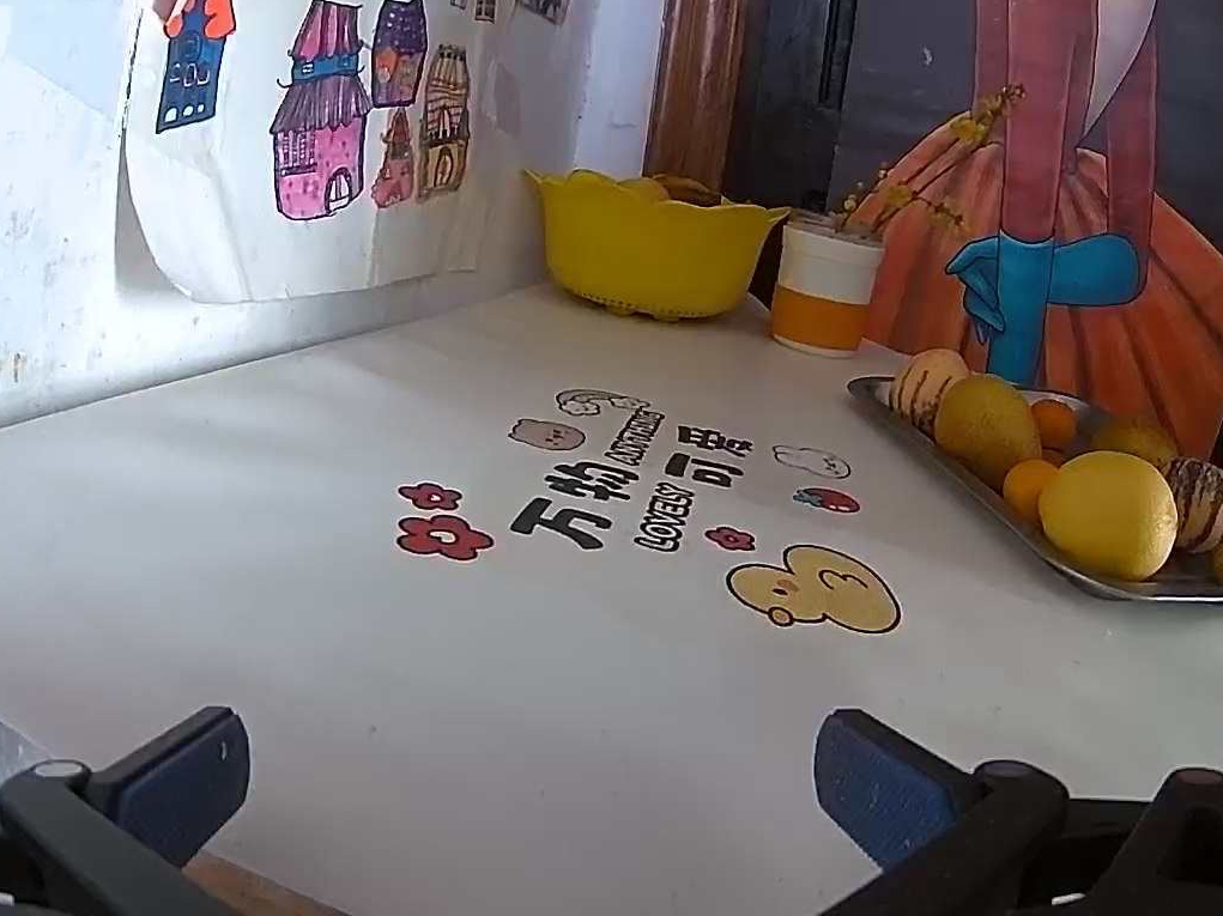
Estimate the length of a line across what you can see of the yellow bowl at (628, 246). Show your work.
Real size ≈ 16.3 cm
Opposite edges: (545, 232), (756, 263)
Size in the image = sqrt((756 - 545)^2 + (263 - 232)^2) = 213 px
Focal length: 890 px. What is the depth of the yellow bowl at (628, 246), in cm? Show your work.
Depth = focal length * real size / size in the image = 890 * 16.3 / 213 = 68.1 cm
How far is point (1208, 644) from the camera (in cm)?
27.7
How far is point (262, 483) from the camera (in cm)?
28.0
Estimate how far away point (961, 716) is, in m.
0.22
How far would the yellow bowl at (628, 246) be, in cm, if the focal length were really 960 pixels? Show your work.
Depth = focal length * real size / size in the image = 960 * 16.3 / 213 = 73.5 cm
